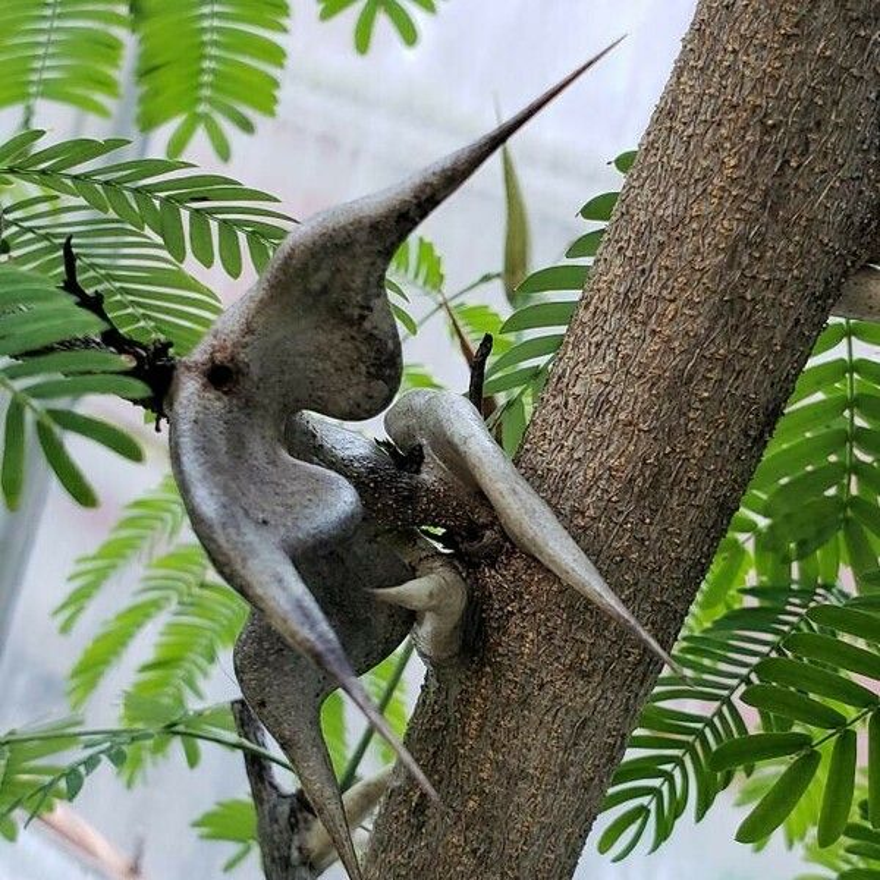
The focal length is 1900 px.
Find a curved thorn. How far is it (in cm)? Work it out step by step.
Position in the image: (506, 495)
Opposite edges: (407, 395), (685, 679)
Size in pixels = sqrt((685 - 407)^2 + (679 - 395)^2) = 397 px
Real size: about 3.7 cm
Distance = focal length * real size / size in pixels = 1900 * 3.7 / 397 = 17.7 cm
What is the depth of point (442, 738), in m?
0.19
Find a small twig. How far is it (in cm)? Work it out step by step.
Position in the image: (122, 343)
Opposite edges: (63, 248), (166, 418)
Size in pixels = sqrt((166 - 63)^2 + (418 - 248)^2) = 199 px
Real size: about 1.8 cm
Distance = focal length * real size / size in pixels = 1900 * 1.8 / 199 = 17.2 cm
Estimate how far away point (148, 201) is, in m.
0.22
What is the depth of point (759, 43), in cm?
18.0
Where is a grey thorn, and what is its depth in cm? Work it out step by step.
Position in the image: (301, 371)
Opposite edges: (242, 594), (606, 49)
Size in pixels = sqrt((606 - 242)^2 + (594 - 49)^2) = 655 px
Real size: about 5.7 cm
Distance = focal length * real size / size in pixels = 1900 * 5.7 / 655 = 16.5 cm
